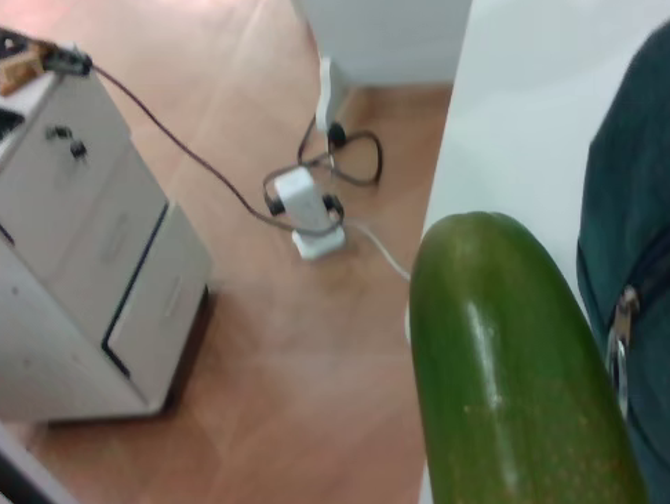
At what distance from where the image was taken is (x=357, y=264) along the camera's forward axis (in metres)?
1.48

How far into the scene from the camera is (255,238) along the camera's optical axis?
1.61m

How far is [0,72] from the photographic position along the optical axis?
47.12 inches

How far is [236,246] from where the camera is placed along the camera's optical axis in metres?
1.61

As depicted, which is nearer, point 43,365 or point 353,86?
point 43,365

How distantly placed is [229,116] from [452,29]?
1.900ft

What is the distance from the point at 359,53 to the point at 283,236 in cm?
41.6

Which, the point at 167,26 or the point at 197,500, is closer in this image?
the point at 197,500

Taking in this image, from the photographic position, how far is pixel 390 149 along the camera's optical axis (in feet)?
5.45

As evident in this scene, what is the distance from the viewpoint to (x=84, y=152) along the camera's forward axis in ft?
4.10

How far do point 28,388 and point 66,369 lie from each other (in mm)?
105

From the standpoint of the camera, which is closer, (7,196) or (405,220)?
(7,196)

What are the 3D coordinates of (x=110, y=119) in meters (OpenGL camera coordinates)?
(-0.348, 0.206, -1.321)

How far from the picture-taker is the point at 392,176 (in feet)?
5.28

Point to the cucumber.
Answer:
[523, 402]

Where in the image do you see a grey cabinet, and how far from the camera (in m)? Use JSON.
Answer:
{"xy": [69, 265], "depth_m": 1.207}

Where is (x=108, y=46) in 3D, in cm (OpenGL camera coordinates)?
(-61.4, 55.8, -230.7)

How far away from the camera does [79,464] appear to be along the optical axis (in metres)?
1.37

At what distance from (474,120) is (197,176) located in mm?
1310
